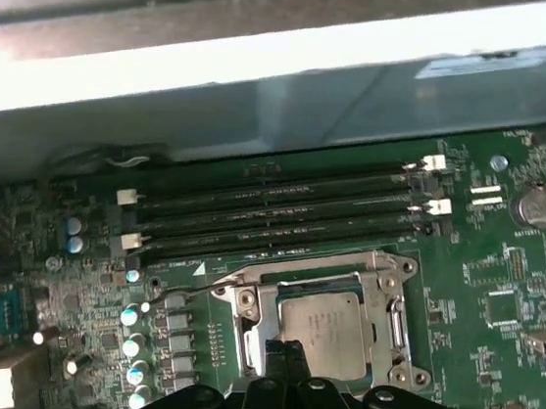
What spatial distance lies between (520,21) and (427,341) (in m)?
0.181

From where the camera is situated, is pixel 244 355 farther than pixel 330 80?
Yes

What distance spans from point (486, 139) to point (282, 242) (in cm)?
11.5

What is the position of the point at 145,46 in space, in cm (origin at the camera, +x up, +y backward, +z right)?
(1.9, -4.5, -1.5)

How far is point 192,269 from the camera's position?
192 millimetres

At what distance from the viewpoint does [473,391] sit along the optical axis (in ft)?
0.646

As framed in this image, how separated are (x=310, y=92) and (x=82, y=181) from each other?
0.467 ft

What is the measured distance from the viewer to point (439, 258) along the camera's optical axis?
0.644 ft

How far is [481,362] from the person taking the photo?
19.7 cm

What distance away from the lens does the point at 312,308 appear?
18.5cm

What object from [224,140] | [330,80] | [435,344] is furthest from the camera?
[435,344]

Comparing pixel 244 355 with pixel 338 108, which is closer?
pixel 338 108

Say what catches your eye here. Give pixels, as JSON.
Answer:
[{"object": "thin wire lever", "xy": [185, 293]}]

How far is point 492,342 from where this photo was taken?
0.647 feet

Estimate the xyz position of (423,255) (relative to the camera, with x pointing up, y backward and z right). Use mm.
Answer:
(-26, -196, 75)

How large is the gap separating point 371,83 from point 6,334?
7.92 inches

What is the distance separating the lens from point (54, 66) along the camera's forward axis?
45 millimetres

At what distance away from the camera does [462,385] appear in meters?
0.197
